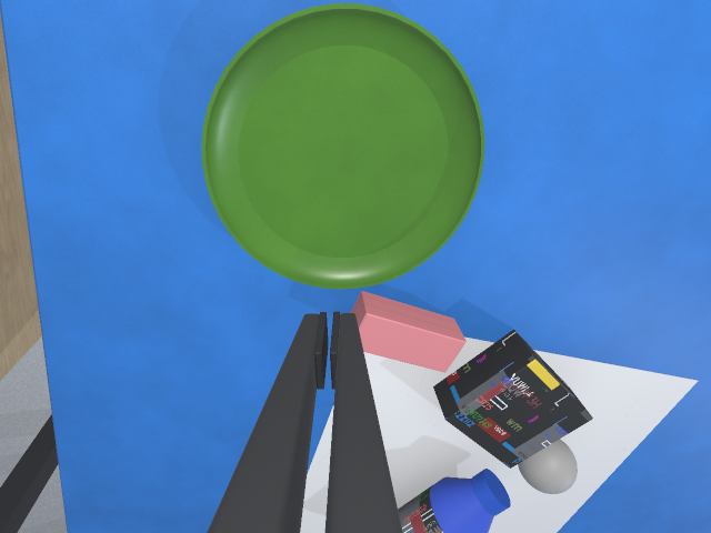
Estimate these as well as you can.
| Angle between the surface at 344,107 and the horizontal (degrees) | 0 |
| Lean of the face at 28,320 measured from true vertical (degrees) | 0 |
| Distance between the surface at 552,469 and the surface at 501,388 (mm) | 98 |
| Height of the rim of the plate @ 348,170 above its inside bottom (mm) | 10 |
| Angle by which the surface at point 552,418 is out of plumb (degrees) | 90 |
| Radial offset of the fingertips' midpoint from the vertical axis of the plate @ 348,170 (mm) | 37 |
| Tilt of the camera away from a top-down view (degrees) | 30 |
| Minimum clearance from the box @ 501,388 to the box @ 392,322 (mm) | 28 |
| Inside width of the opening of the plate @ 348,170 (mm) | 131 |
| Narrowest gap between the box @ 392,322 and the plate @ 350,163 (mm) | 10 |
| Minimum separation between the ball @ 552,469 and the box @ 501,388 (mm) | 12 |
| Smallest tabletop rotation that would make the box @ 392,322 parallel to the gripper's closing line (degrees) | 24 |
